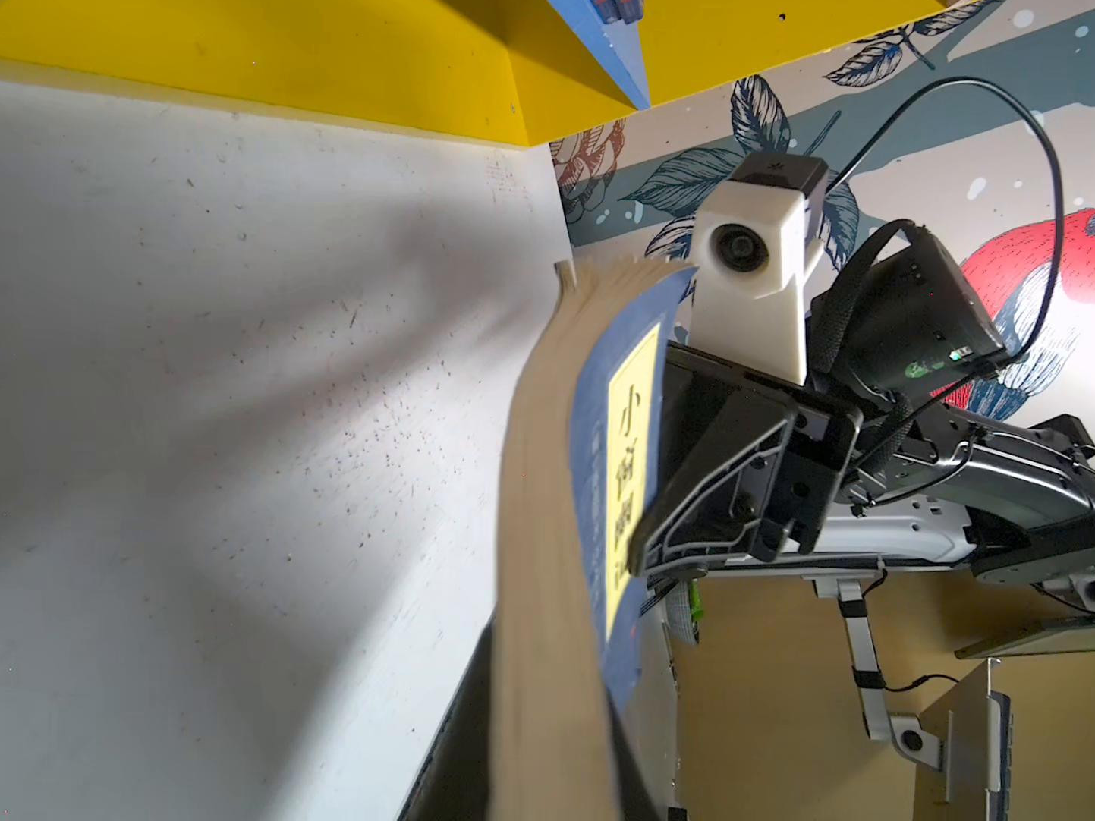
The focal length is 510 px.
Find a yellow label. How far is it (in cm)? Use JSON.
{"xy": [631, 386], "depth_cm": 12.8}
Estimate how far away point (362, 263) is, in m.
0.28
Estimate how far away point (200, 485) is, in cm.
17.4
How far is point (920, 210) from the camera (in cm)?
62.8
